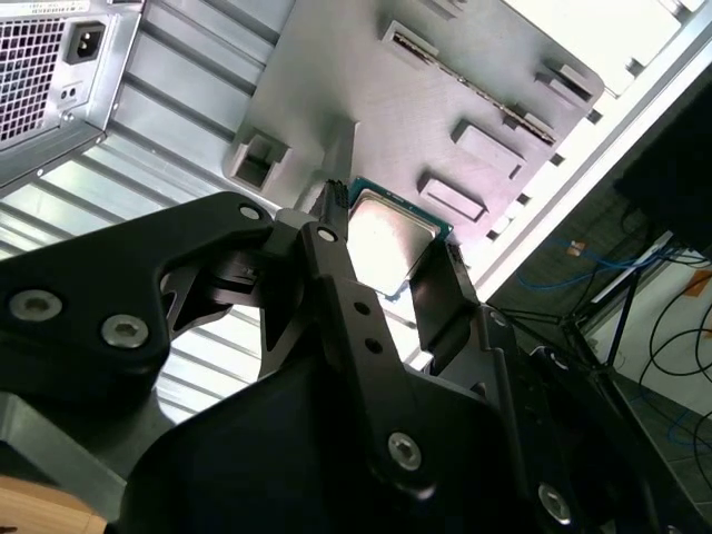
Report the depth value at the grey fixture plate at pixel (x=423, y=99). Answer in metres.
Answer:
The grey fixture plate at pixel (x=423, y=99) sits 0.321 m from the camera.
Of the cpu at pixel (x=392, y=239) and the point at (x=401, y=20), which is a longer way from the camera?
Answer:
Out of the cpu at pixel (x=392, y=239) and the point at (x=401, y=20), the one further from the camera is the point at (x=401, y=20).
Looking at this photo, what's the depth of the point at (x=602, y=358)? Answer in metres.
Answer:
Measured from the camera, the point at (x=602, y=358) is 1.410 m away.
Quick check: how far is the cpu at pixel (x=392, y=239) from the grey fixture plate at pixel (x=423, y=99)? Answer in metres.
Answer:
Measured in 3D, the distance from the cpu at pixel (x=392, y=239) to the grey fixture plate at pixel (x=423, y=99) is 0.205 m.
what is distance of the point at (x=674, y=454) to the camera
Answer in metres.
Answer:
From where the picture was taken, the point at (x=674, y=454) is about 1.838 m away.
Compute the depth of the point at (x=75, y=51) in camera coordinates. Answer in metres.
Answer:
The z-distance from the camera to the point at (x=75, y=51) is 0.260 m.
